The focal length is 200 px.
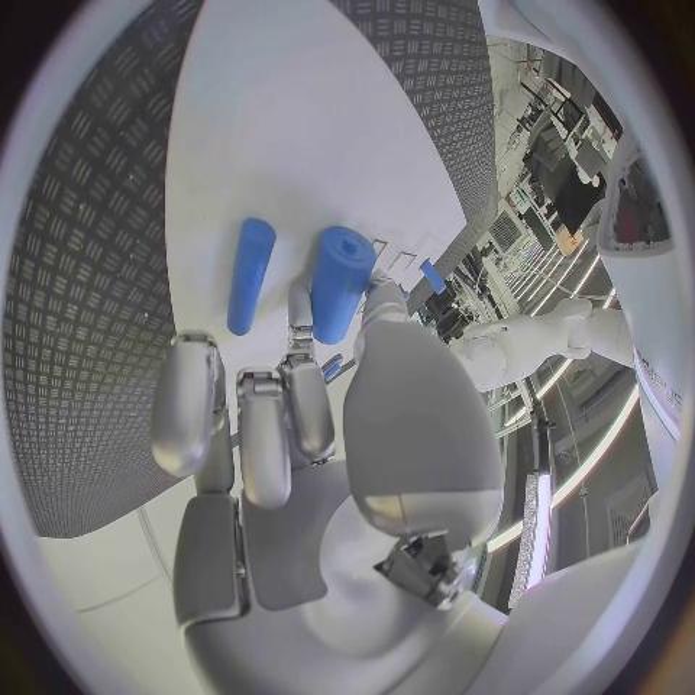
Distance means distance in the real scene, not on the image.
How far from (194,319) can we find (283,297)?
0.058 metres

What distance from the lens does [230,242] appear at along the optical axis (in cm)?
7.2

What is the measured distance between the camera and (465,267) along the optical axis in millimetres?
701

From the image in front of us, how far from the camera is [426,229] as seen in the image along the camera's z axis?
7.45 inches

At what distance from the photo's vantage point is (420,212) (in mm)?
152

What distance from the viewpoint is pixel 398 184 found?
110 millimetres

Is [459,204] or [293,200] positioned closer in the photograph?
[293,200]

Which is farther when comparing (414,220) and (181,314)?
(414,220)

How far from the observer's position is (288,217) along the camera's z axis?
0.272 feet

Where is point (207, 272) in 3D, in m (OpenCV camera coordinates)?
(-0.060, -0.027, 0.074)

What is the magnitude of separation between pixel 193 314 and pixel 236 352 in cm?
5.5

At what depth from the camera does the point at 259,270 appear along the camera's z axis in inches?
2.88

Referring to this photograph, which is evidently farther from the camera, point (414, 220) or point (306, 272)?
point (414, 220)

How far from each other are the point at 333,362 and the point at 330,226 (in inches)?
10.56

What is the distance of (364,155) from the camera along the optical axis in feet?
0.259

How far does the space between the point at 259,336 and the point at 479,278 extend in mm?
837

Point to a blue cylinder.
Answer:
[342, 283]

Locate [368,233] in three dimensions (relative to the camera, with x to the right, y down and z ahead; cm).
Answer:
(2.0, -6.6, 13.2)
